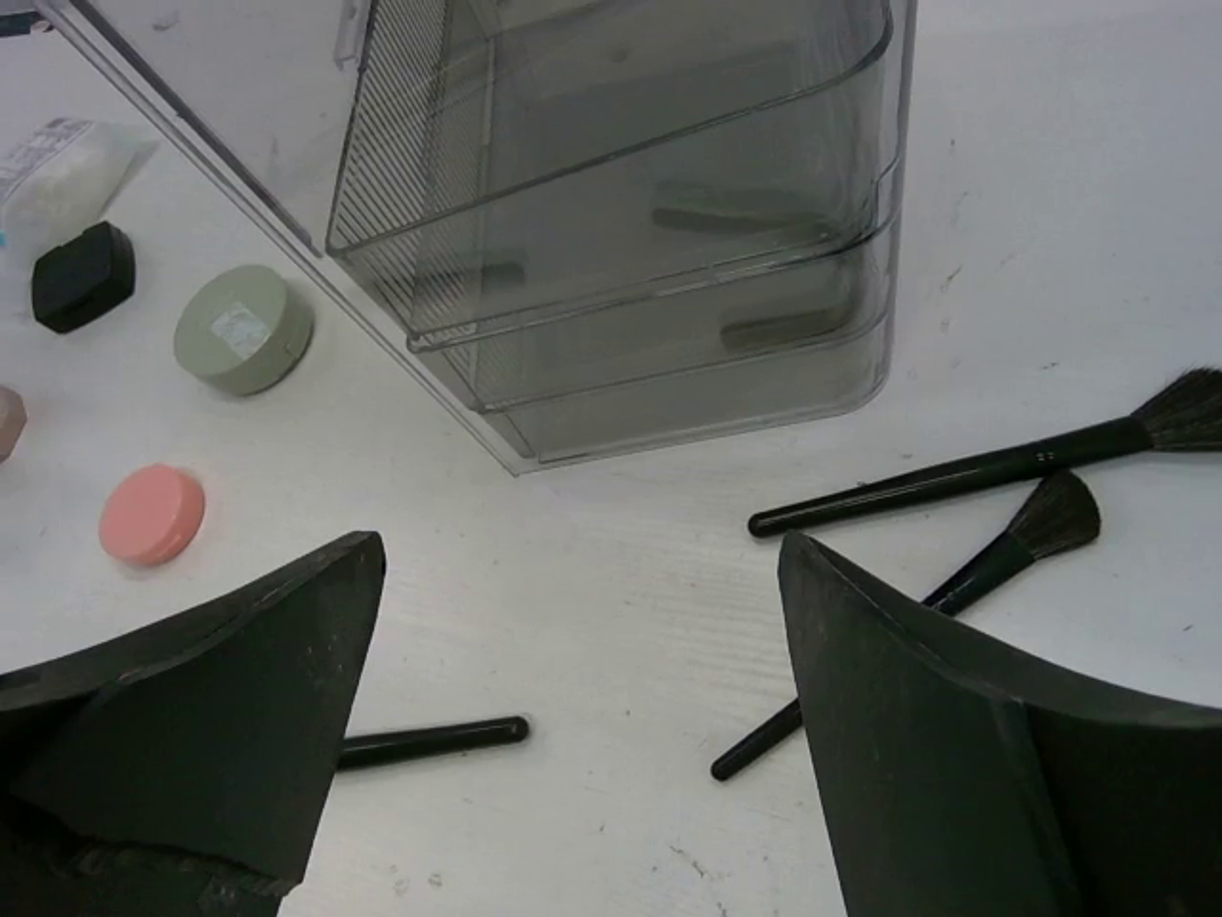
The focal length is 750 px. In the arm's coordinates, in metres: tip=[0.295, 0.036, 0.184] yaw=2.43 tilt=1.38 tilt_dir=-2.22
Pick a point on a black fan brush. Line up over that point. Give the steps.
Black fan brush: at (1180, 419)
Going straight down, the gripper lands at: (715, 703)
Gap right in the image ~ 0.183 m
Gap up in the image ~ 0.092 m
Image right, in the arm's axes = (cos(yaw), sin(yaw)) = (cos(2.43), sin(2.43)) = (-0.757, 0.653)
Image up, in the arm's axes = (-sin(yaw), cos(yaw)) = (-0.653, -0.757)
Move = gap right * image right + gap up * image up = 0.183 * (-0.757, 0.653) + 0.092 * (-0.653, -0.757) = (-0.199, 0.050) m
New position = tip + move = (0.295, 0.036) + (-0.199, 0.050) = (0.096, 0.086) m
Length of the move = sqrt((-0.199)**2 + 0.050**2) = 0.205 m
Already lined up (within 0.02 m)? 0.205 >= 0.02, so no
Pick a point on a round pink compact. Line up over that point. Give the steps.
Round pink compact: at (155, 511)
Going straight down, the gripper lands at: (715, 703)
Gap right in the image ~ -0.293 m
Gap up in the image ~ 0.108 m
Image right, in the arm's axes = (cos(yaw), sin(yaw)) = (cos(2.43), sin(2.43)) = (-0.757, 0.653)
Image up, in the arm's axes = (-sin(yaw), cos(yaw)) = (-0.653, -0.757)
Move = gap right * image right + gap up * image up = -0.293 * (-0.757, 0.653) + 0.108 * (-0.653, -0.757) = (0.151, -0.273) m
New position = tip + move = (0.295, 0.036) + (0.151, -0.273) = (0.446, -0.237) m
Length of the move = sqrt(0.151**2 + (-0.273)**2) = 0.312 m
Already lined up (within 0.02 m)? 0.312 >= 0.02, so no
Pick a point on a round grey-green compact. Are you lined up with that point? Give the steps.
Round grey-green compact: at (243, 329)
Going straight down, the gripper lands at: (715, 703)
Gap right in the image ~ -0.248 m
Gap up in the image ~ 0.207 m
Image right, in the arm's axes = (cos(yaw), sin(yaw)) = (cos(2.43), sin(2.43)) = (-0.757, 0.653)
Image up, in the arm's axes = (-sin(yaw), cos(yaw)) = (-0.653, -0.757)
Move = gap right * image right + gap up * image up = -0.248 * (-0.757, 0.653) + 0.207 * (-0.653, -0.757) = (0.053, -0.319) m
New position = tip + move = (0.295, 0.036) + (0.053, -0.319) = (0.348, -0.283) m
Length of the move = sqrt(0.053**2 + (-0.319)**2) = 0.323 m
Lined up (within 0.02 m)? 0.323 >= 0.02, so no
